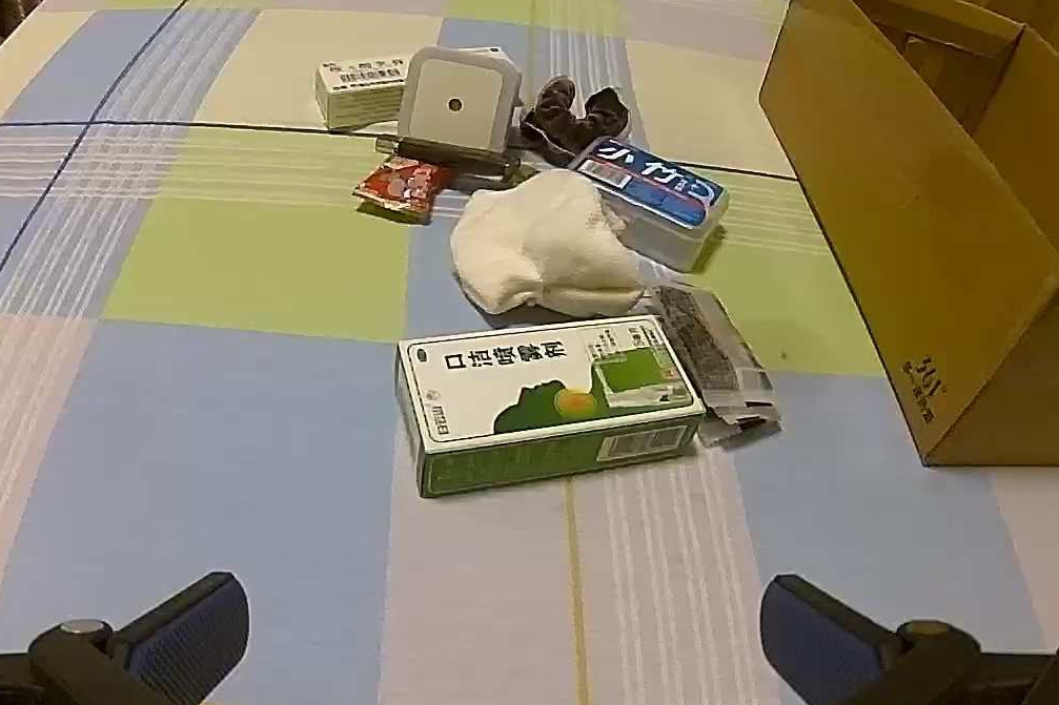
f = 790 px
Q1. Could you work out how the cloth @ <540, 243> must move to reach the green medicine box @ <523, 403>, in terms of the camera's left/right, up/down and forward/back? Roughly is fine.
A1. Left: 1 cm; down: 7 cm; back: 5 cm.

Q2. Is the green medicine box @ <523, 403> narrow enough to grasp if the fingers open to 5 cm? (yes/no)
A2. No.

